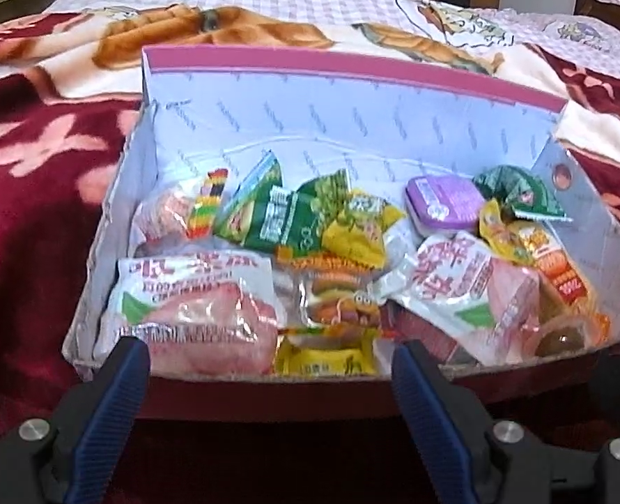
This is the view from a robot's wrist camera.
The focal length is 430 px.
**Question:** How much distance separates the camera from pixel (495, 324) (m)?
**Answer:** ~0.171 m

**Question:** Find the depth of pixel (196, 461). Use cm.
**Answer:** ~15.8 cm

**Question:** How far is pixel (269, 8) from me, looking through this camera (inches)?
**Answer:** ~28.6 in

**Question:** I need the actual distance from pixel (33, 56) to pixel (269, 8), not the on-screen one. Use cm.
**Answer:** ~50.6 cm

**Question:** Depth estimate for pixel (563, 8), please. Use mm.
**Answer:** ~1835 mm

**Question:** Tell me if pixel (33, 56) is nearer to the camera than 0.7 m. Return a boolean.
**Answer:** True

